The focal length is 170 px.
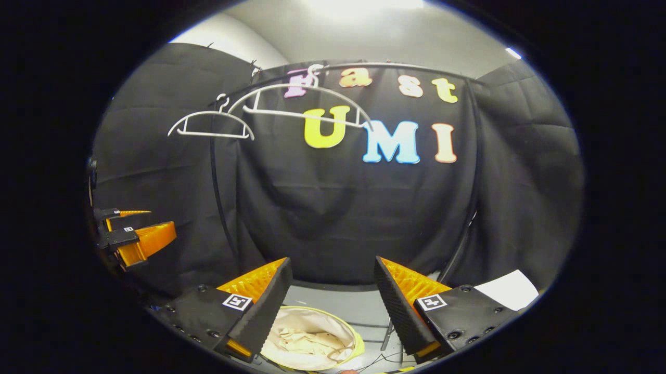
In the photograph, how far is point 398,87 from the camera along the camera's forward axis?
866 millimetres

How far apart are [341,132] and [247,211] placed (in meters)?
0.884

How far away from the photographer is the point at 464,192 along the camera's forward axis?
865mm

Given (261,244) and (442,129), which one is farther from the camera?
(261,244)

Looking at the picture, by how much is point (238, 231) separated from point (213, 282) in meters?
0.501

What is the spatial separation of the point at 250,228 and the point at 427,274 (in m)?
1.453

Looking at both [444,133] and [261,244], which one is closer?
[444,133]

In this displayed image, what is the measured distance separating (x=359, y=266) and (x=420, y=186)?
750mm

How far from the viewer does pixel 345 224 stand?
1045mm

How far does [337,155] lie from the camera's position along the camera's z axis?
3.279ft

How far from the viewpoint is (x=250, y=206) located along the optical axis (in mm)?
1067

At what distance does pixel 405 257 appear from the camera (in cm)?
106.1

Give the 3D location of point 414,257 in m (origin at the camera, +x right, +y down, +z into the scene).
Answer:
(0.600, 0.563, 1.046)

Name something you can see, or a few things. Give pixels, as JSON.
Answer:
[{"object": "clothes", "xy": [307, 337]}]

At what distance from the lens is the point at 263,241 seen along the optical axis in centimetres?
108.9

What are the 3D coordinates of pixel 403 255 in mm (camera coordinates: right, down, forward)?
(505, 535, 1059)

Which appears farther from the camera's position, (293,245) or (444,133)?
(293,245)

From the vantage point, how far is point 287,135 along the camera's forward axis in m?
1.014
